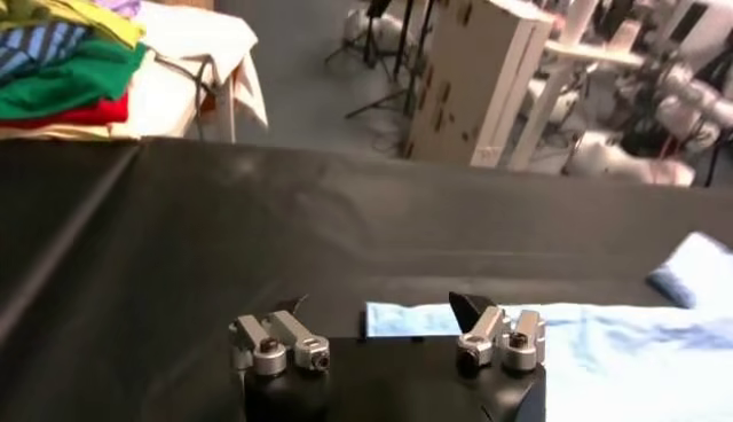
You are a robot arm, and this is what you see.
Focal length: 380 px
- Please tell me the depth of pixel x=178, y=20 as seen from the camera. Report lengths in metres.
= 0.799
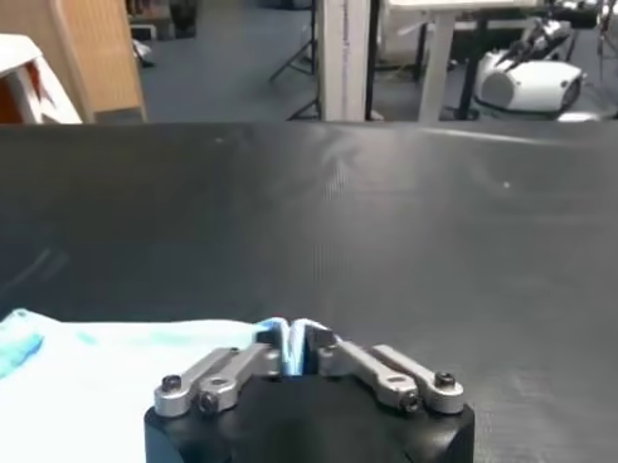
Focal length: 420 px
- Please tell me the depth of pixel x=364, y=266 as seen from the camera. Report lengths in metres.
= 0.293
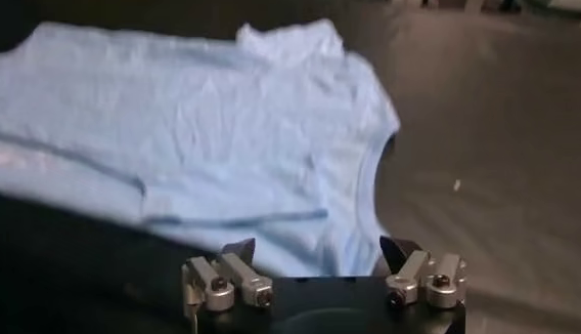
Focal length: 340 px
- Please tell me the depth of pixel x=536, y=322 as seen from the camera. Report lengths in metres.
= 0.279
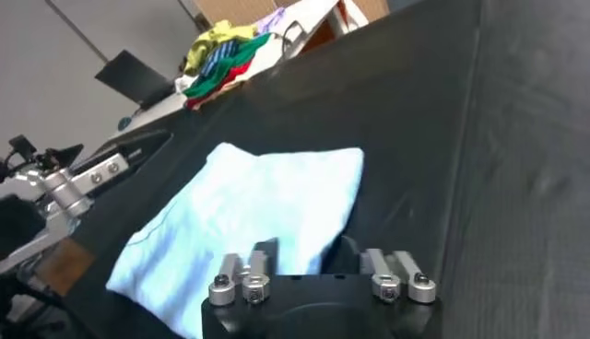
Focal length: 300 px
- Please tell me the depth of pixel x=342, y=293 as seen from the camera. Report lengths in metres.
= 0.151
